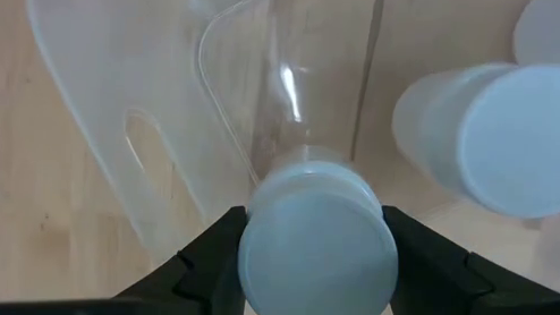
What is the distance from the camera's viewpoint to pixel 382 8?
0.154 metres

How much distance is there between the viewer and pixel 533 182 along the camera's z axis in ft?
0.281

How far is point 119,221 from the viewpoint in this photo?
0.183 metres

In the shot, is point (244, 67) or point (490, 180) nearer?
point (490, 180)

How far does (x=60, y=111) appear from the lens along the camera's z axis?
178mm

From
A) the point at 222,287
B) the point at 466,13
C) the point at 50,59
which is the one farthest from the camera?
the point at 50,59

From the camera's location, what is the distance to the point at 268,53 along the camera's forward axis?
0.162 m

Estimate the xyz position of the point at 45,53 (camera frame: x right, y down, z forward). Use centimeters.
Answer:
(-10.9, -4.8, 17.4)

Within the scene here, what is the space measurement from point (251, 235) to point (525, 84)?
71mm

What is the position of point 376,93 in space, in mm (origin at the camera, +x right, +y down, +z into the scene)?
(42, -27, 159)

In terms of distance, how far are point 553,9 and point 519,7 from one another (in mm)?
13

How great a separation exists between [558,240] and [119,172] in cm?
20.3

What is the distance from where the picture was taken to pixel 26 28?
6.84 inches

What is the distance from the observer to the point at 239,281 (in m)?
0.084

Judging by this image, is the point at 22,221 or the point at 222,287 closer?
the point at 222,287

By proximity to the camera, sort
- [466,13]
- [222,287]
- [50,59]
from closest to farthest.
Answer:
[222,287], [466,13], [50,59]

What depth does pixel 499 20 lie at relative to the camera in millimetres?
149

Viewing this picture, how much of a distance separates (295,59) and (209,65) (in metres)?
0.038

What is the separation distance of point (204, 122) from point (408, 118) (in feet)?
0.292

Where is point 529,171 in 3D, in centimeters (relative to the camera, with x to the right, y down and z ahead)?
(5.9, 0.3, 8.6)

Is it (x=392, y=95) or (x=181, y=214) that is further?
(x=181, y=214)

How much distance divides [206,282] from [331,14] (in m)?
0.128

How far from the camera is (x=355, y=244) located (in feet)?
0.272
